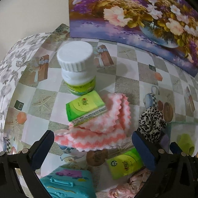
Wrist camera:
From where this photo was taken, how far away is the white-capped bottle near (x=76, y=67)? 4.3 inches.
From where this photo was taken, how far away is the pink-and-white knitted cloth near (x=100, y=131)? 5.5 inches.
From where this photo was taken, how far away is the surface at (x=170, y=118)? 7.4 inches.
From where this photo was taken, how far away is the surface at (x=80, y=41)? 4.6 inches.
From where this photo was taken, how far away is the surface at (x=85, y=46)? 4.5 inches.
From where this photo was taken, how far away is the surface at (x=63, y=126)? 6.7 inches.
